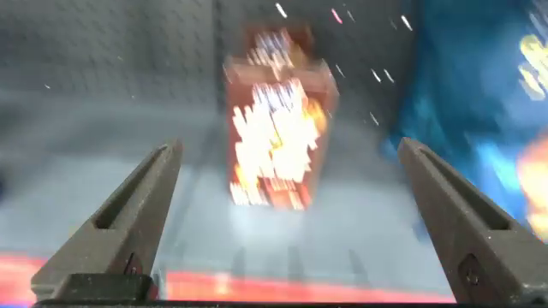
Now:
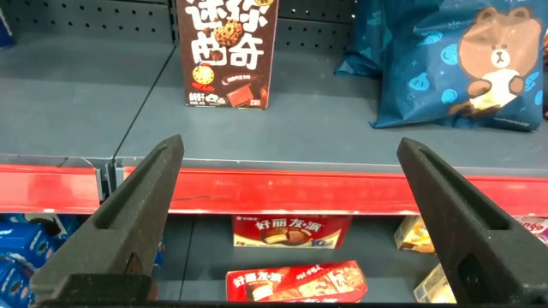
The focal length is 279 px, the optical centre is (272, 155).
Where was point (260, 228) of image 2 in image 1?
hidden
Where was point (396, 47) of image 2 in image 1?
[447, 149]
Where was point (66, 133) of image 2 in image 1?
hidden
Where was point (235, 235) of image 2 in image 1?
hidden
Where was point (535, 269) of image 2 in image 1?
on the gripper
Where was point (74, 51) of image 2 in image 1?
[132, 123]
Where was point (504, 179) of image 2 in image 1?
out of view
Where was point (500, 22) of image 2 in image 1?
out of view
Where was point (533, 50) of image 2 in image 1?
out of view
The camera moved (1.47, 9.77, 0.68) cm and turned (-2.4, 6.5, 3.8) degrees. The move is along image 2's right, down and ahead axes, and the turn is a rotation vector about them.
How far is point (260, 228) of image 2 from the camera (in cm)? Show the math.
Same point in image 1: hidden, so can't triangulate
Depth by eye: about 63.0 cm
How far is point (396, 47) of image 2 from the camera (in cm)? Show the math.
Same point in image 1: (447, 149)
Lens distortion: small
Without the rotation = (447, 149) rotated by (2.4, -6.5, -3.8) degrees = (405, 128)
Parallax in y = 128 - 47 = 81 px
Pixels from centre = 128 - 155 = -27 px
Depth = (focal length * move down - pixels from centre * move ahead) / parallax = (279 * 9.77 - (-27) * 0.68) / 81 = (2725.83 - (-18.36)) / 81 = 2744.19 / 81 = 33.9 cm
